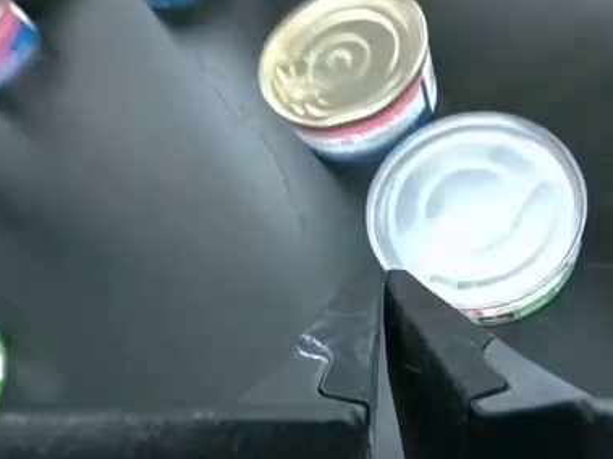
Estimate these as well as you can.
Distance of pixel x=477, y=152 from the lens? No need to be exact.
0.22 m.
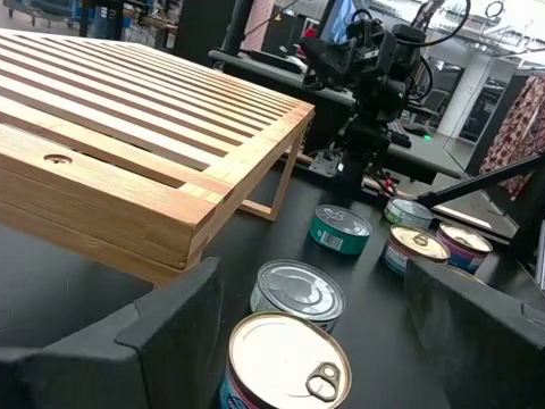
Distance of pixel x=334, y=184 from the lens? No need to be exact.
0.75 m.
